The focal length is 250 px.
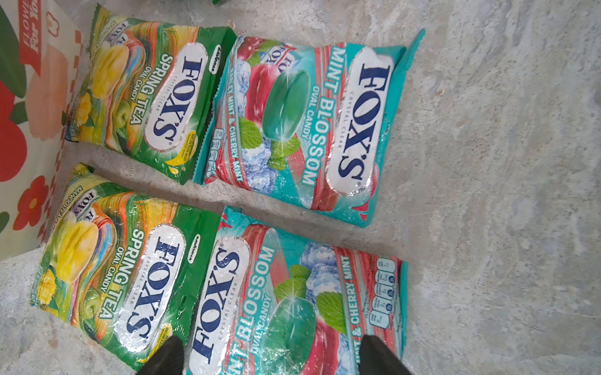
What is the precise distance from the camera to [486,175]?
20.5 cm

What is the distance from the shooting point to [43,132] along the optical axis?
0.644ft

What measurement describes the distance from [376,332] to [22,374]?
0.337 metres

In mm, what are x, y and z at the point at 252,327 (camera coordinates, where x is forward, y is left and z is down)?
(170, 35, 93)

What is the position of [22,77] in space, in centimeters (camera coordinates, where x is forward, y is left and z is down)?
(16.9, 20.5, -7.7)

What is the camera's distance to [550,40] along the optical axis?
0.726ft

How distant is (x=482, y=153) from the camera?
20.9cm

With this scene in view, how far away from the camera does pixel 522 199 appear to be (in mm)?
199

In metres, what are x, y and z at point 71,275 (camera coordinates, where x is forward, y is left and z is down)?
(0.188, 0.192, 0.068)

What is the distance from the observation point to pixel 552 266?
18.8cm

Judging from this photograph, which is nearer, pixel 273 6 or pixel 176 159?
pixel 176 159

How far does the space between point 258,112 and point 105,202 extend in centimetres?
15.3

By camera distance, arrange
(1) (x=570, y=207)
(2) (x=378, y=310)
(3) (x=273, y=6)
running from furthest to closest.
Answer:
(3) (x=273, y=6)
(1) (x=570, y=207)
(2) (x=378, y=310)

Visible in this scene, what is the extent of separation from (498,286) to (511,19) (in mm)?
191

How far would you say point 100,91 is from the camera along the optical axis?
224mm

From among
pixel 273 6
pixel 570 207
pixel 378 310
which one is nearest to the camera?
pixel 378 310

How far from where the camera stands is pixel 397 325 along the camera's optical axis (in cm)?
16.8

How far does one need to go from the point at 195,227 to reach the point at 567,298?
0.266 meters

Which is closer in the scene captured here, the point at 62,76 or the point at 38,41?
the point at 38,41

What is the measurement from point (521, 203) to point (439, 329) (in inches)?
3.96

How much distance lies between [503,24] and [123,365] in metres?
0.413

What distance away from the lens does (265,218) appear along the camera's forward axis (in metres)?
0.220

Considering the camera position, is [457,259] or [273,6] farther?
[273,6]
